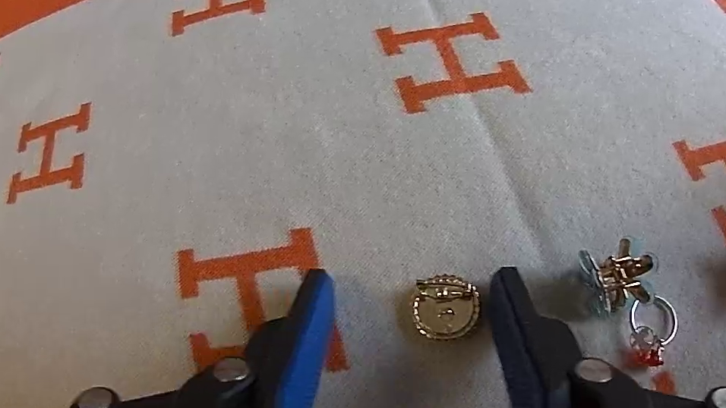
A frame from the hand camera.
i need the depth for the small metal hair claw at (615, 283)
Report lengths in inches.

The distance from the camera to the small metal hair claw at (615, 283) comes out to 4.5 in.

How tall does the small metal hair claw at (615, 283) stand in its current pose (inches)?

The small metal hair claw at (615, 283) rises 0.6 in from the work surface.

